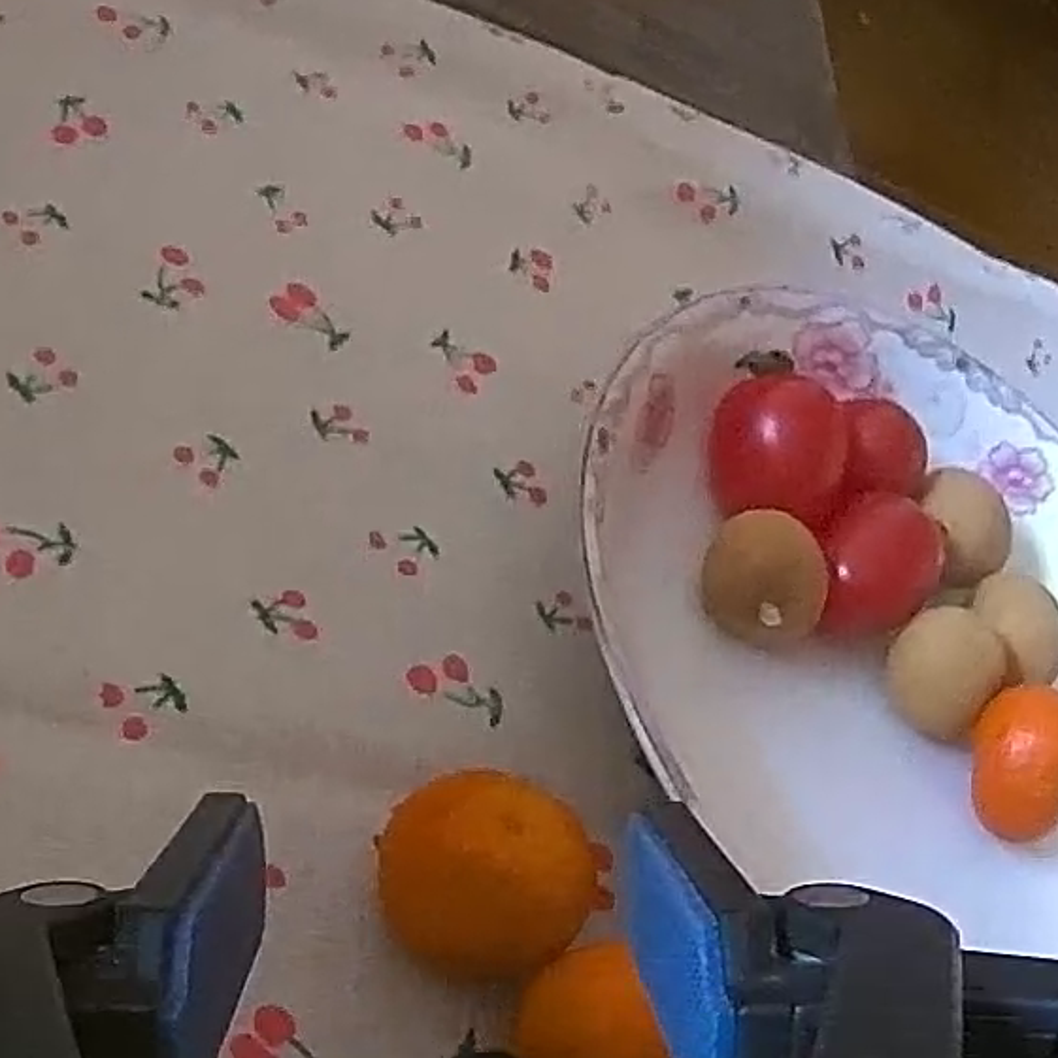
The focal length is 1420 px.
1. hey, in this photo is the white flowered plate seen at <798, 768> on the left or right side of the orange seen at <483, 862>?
right
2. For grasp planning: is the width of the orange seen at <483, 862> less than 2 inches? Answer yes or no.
yes
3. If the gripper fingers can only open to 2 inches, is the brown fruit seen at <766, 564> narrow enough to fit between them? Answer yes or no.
yes
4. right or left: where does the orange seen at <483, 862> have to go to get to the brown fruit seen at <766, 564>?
right
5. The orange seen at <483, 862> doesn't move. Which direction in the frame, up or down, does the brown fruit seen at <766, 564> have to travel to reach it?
down
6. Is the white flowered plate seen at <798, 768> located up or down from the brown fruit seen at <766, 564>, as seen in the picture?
down
